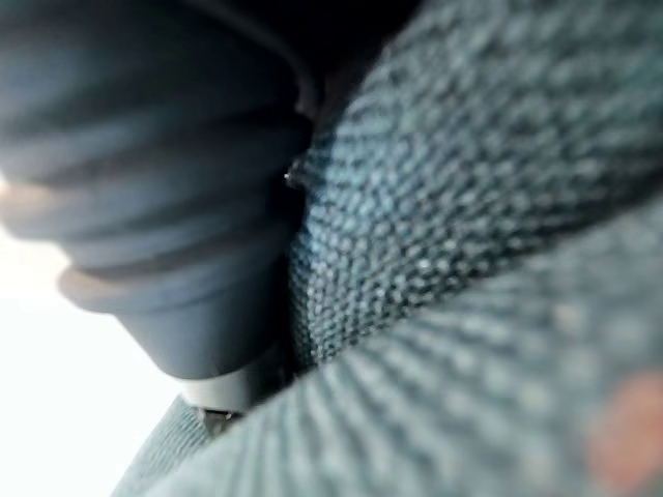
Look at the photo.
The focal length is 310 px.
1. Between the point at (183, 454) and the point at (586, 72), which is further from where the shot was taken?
the point at (183, 454)
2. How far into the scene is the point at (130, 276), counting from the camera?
4.5cm
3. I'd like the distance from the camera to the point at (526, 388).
2.1cm
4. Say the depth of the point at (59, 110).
3.2cm
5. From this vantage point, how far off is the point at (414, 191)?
3.7cm
